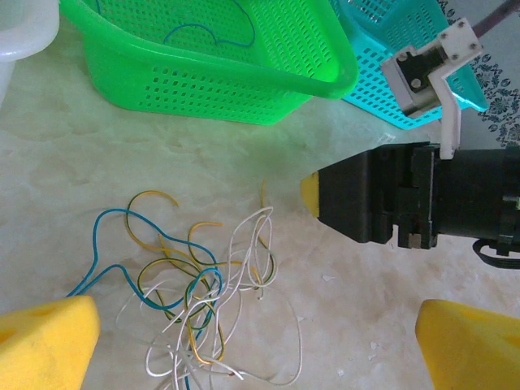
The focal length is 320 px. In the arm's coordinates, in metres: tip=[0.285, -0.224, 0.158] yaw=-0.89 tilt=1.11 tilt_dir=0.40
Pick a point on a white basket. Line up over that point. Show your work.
White basket: at (29, 22)
Where the gripper would land: (144, 361)
Error right in the picture ≈ -0.102 m
Error up in the picture ≈ 0.126 m
Picture right, in the arm's axes = (cos(yaw), sin(yaw)) = (cos(-0.89), sin(-0.89)) = (0.629, -0.777)
Picture up, in the arm's axes = (-sin(yaw), cos(yaw)) = (0.777, 0.629)
Move = error right × picture right + error up × picture up = -0.102 × (0.629, -0.777) + 0.126 × (0.777, 0.629) = (0.034, 0.159) m
Goal = tip + move = (0.285, -0.224) + (0.034, 0.159) = (0.319, -0.065) m
Distance to move = √(0.034² + 0.159²) = 0.163 m
Already lined up (within 0.02 m)? 0.163 ≥ 0.02, so no
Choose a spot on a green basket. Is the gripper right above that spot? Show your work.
Green basket: at (301, 57)
Where the gripper would land: (144, 361)
Error right in the picture ≈ 0.100 m
Error up in the picture ≈ 0.304 m
Picture right, in the arm's axes = (cos(yaw), sin(yaw)) = (cos(-0.89), sin(-0.89)) = (0.629, -0.777)
Picture up, in the arm's axes = (-sin(yaw), cos(yaw)) = (0.777, 0.629)
Move = error right × picture right + error up × picture up = 0.100 × (0.629, -0.777) + 0.304 × (0.777, 0.629) = (0.299, 0.114) m
Goal = tip + move = (0.285, -0.224) + (0.299, 0.114) = (0.584, -0.110) m
Distance to move = √(0.299² + 0.114²) = 0.320 m
Lined up (within 0.02 m)? 0.320 ≥ 0.02, so no
